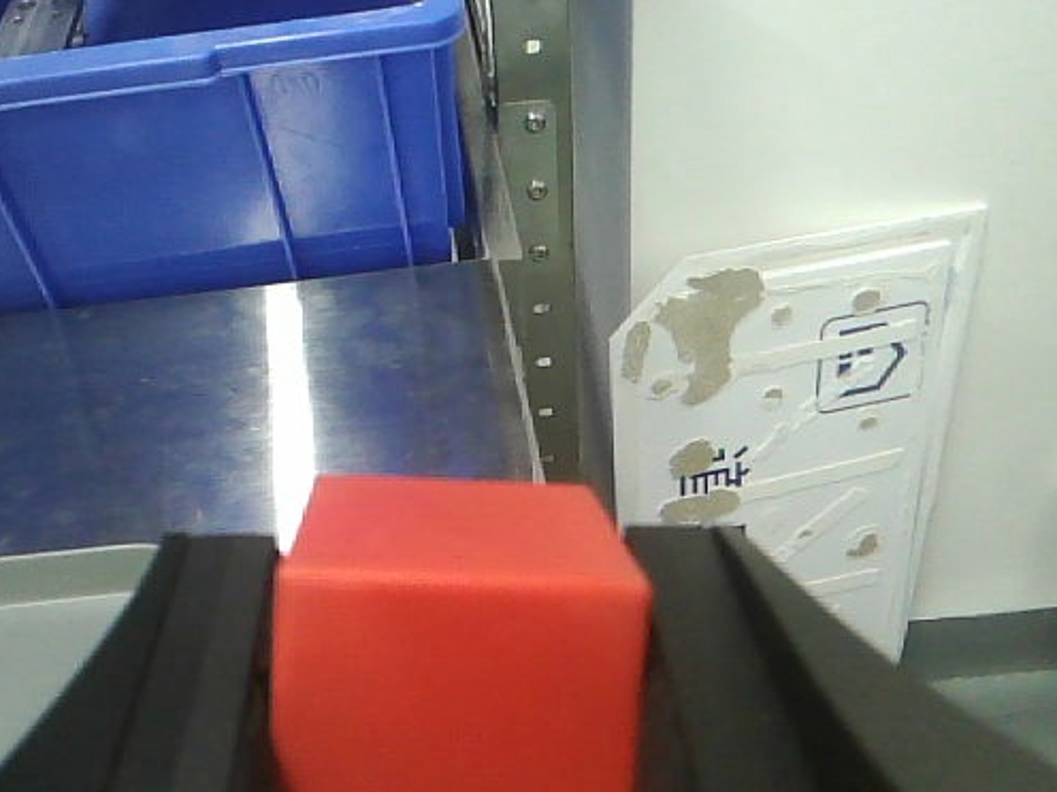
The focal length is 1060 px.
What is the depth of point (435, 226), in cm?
56.9
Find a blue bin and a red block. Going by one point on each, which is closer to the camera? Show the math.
Blue bin: pixel (250, 118), depth ≈ 51.3 cm
Red block: pixel (459, 622), depth ≈ 8.7 cm
Compare the depths: 8.7 < 51.3
Closer: red block
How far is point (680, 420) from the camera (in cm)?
92.8
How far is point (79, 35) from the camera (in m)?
0.842
